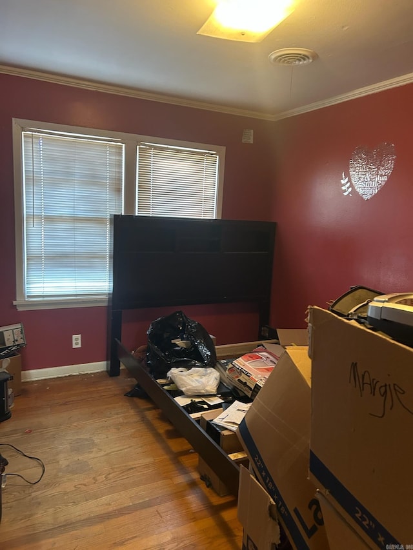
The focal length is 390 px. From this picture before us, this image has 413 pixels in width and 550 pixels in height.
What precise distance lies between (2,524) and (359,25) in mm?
3046

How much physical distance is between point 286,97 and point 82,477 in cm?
321

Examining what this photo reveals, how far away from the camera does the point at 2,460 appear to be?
1979mm

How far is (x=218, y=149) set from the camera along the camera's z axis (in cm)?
379

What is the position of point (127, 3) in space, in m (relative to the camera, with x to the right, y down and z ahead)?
(-0.39, -1.35, 1.93)

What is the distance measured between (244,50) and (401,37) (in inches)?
34.5

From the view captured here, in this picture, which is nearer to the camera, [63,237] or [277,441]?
[277,441]

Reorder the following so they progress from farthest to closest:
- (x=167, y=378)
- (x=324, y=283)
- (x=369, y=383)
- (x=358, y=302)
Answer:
(x=324, y=283) > (x=167, y=378) > (x=358, y=302) > (x=369, y=383)

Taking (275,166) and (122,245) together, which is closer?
(122,245)

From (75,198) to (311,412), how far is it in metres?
2.85

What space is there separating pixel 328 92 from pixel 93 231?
2.27 meters

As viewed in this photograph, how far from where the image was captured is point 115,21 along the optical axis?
6.97 ft

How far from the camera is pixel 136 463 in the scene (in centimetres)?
231

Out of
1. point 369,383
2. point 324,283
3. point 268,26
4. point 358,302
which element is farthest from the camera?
point 324,283

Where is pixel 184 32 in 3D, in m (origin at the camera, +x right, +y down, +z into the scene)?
(-0.13, -1.38, 2.21)

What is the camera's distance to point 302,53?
239cm

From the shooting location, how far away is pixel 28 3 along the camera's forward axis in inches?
77.9

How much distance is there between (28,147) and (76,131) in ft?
1.30

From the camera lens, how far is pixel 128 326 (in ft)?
12.0

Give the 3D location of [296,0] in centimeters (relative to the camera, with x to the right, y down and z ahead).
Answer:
(42, -128, 181)

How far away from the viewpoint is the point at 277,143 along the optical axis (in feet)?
13.0

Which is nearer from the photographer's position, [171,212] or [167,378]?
[167,378]

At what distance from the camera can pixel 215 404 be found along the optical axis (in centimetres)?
253
